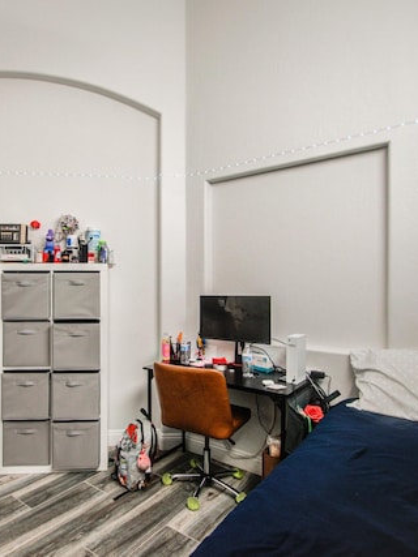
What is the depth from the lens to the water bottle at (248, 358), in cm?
240.2
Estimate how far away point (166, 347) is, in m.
2.662
